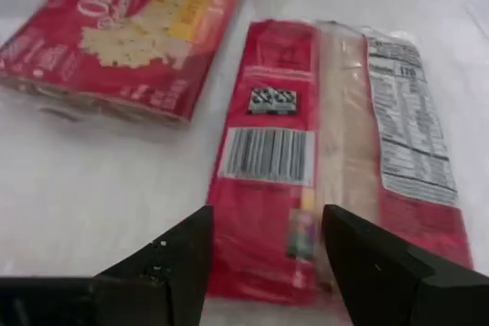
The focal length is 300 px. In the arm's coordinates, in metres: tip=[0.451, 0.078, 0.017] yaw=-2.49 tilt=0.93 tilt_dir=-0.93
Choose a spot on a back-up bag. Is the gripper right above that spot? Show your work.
Back-up bag: at (260, 260)
Where the gripper would land: (267, 215)
Gap right in the image ≈ -0.003 m
Gap up in the image ≈ -0.018 m
Image right, in the arm's axes = (cos(yaw), sin(yaw)) = (cos(-2.49), sin(-2.49)) = (-0.795, -0.606)
Image up, in the arm's axes = (-sin(yaw), cos(yaw)) = (0.606, -0.795)
Move = gap right × image right + gap up × image up = -0.003 × (-0.795, -0.606) + (-0.018) × (0.606, -0.795) = (-0.009, 0.016) m
Goal = tip + move = (0.451, 0.078) + (-0.009, 0.016) = (0.442, 0.094) m
Length of the move = √((-0.009)² + 0.016²) = 0.018 m
Lined up (within 0.02 m)? 0.018 < 0.02, so yes
